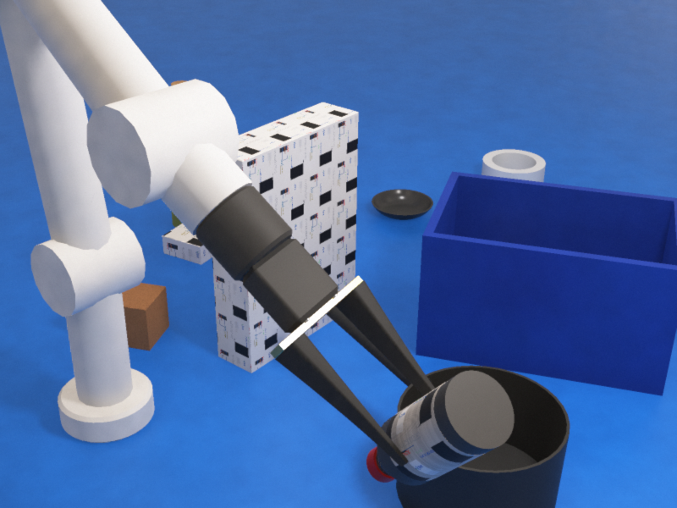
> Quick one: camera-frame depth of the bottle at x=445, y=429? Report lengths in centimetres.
65.2 cm
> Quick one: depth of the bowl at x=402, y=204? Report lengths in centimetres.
158.1 cm
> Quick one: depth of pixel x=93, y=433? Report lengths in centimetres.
103.0 cm
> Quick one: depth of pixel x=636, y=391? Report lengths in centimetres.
113.2 cm
